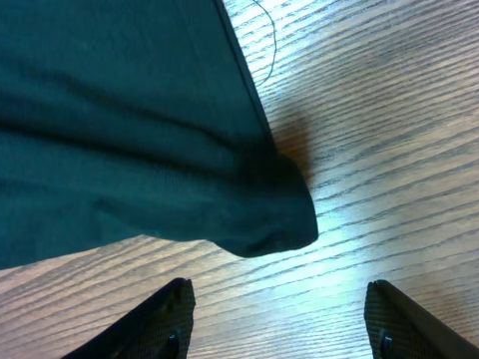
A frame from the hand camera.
Q: how much to move the arm left or right and up or down so it lines up with the fabric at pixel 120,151
A. left 86 mm / up 12 mm B. right 86 mm / up 12 mm
A: A.
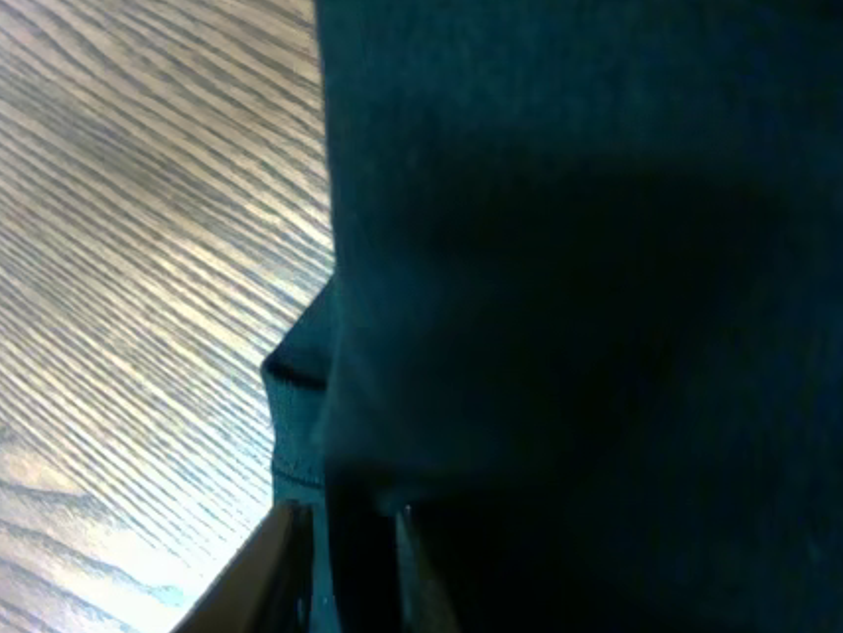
Q: how much to move the arm left or right and up or down so it lines up with the dark cloth at pixel 639,361
A. left 57 mm / up 8 mm B. right 57 mm / up 8 mm
A: B.
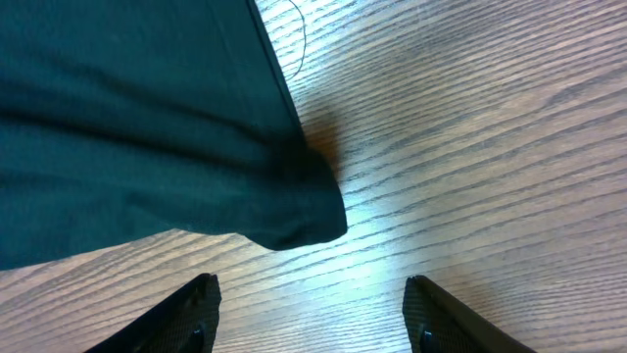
Q: how much to move the arm left or right and up or down so it lines up with the fabric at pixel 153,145
A. right 87 mm / up 14 mm B. left 87 mm / up 14 mm
A: B.
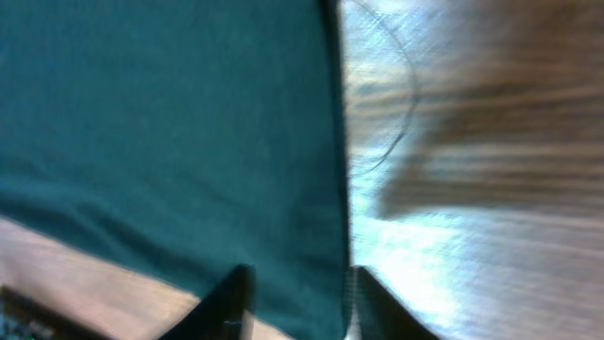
Q: how much to move the arm left or right and up or down so it lines up with the fabric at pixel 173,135
A. left 55 mm / up 29 mm B. left 55 mm / down 29 mm C. right 55 mm / up 29 mm D. right 55 mm / down 29 mm
A: A.
